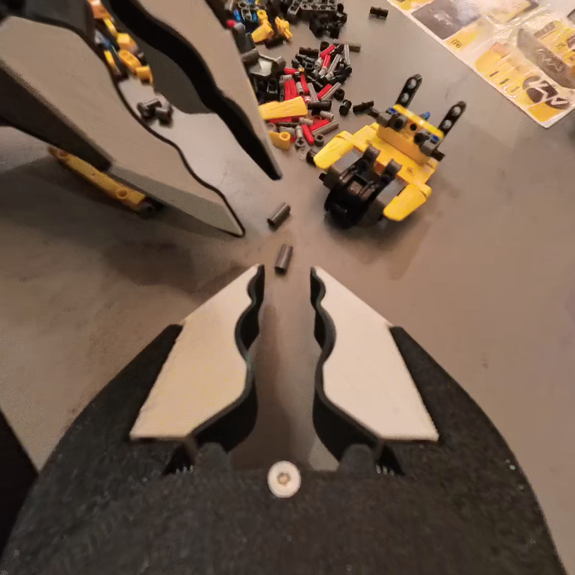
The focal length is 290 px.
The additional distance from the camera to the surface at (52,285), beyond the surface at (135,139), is 5 centimeters.
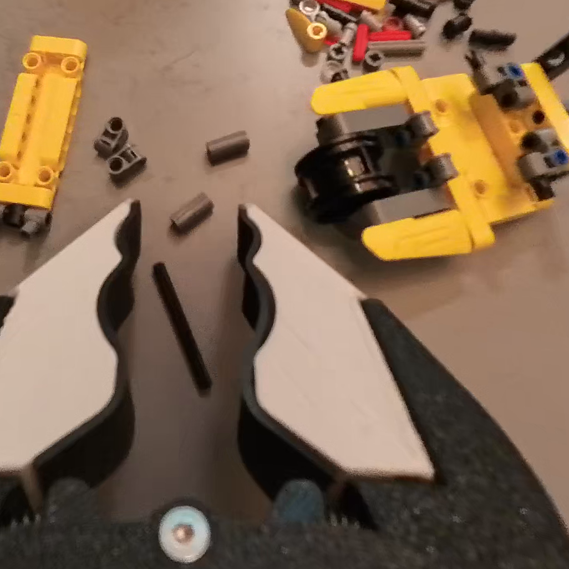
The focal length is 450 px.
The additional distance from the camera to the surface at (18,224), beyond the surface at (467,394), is 6 centimeters.
